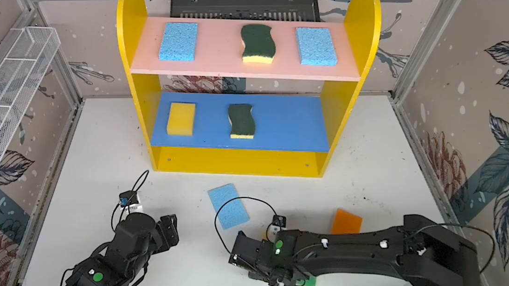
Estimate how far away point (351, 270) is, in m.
0.51
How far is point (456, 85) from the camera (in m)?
0.95
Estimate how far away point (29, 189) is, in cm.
99.9
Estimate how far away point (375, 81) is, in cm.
121.1
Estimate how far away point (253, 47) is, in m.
0.74
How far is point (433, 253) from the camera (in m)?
0.49
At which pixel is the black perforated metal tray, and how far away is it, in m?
(205, 4), 0.958 m
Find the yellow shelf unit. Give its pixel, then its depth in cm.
(216, 95), 126.0 cm
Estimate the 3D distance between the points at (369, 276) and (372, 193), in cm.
52.6
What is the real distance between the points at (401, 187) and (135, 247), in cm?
79.1
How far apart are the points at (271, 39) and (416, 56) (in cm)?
65.8
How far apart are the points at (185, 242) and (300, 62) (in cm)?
54.7
